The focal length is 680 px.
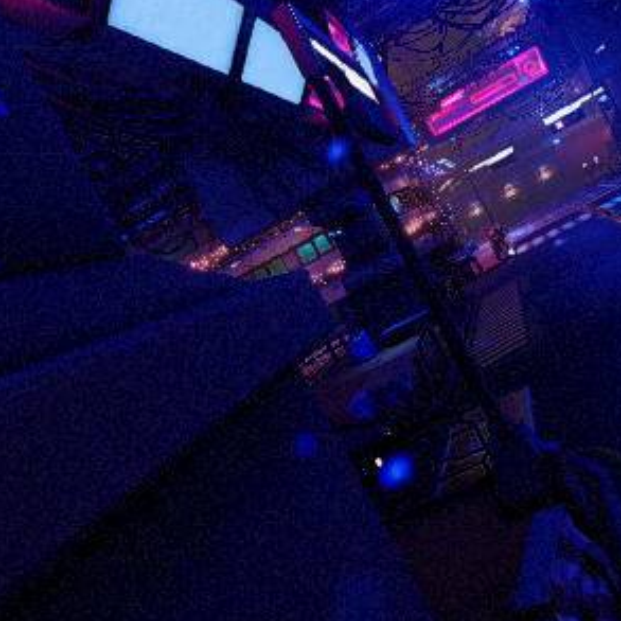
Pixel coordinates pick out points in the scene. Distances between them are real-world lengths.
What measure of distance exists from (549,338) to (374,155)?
563 inches

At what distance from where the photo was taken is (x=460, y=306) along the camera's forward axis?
28.2 m

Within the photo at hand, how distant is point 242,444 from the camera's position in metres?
3.40

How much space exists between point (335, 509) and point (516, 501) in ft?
18.2

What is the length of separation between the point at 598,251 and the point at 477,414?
1487cm

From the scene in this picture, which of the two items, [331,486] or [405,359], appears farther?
[405,359]

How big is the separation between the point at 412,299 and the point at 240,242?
9.04m

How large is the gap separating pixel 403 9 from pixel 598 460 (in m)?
31.7

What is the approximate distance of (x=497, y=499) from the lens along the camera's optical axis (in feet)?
30.7

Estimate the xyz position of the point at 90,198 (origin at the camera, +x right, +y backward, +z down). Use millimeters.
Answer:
(-1272, -4059, -665)

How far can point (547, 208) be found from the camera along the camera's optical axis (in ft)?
219

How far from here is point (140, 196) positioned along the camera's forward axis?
34.2 metres

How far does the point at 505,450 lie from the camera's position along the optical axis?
877 centimetres

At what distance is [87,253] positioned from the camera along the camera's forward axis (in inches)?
150

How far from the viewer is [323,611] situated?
3.34 meters

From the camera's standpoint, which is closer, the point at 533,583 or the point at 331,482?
the point at 331,482

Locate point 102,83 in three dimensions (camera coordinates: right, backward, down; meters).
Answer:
(-4.92, -16.55, -5.48)

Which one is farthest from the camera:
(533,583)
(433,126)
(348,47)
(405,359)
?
(433,126)

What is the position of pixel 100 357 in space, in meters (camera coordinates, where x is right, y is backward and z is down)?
(-0.68, -2.30, 0.15)

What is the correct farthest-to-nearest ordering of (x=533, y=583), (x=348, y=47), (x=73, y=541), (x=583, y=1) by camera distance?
(x=583, y=1)
(x=348, y=47)
(x=533, y=583)
(x=73, y=541)

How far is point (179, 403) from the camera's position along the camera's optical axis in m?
2.56

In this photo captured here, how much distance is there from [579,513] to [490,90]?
62.8 meters

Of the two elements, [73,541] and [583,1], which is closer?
[73,541]
